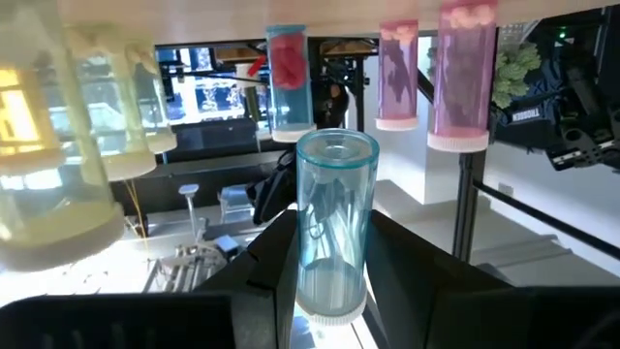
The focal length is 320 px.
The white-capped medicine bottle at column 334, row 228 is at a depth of 9.6 cm.
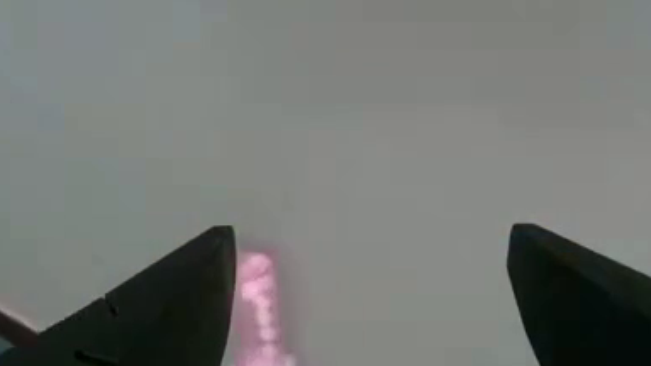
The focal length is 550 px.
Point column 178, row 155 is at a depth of 22.6 cm.
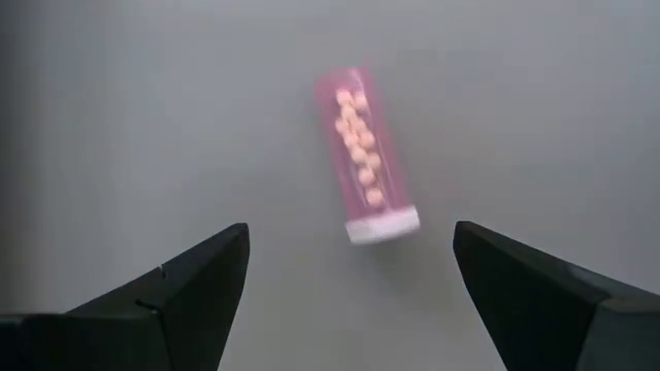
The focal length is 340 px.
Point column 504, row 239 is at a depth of 9.2 cm.
